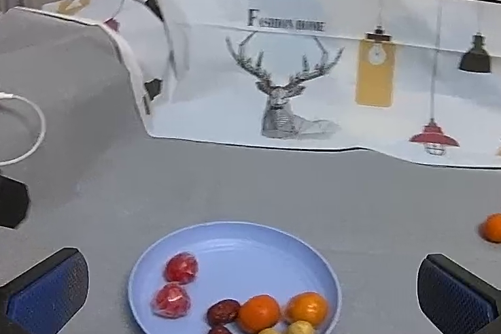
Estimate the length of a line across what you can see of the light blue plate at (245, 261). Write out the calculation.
Real size: about 19.9 cm
Edge pixels: (128, 297), (340, 297)
Size in the image = 340 - 128 = 212 px
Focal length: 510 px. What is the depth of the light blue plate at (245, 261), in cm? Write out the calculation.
Distance from the camera = focal length * real size / size in the image = 510 * 19.9 / 212 = 47.9 cm
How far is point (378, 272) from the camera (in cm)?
52.6
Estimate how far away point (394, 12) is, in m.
0.796
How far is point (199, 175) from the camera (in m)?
0.681
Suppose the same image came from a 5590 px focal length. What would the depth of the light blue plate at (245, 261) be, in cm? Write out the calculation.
Distance from the camera = focal length * real size / size in the image = 5590 * 19.9 / 212 = 524.7 cm
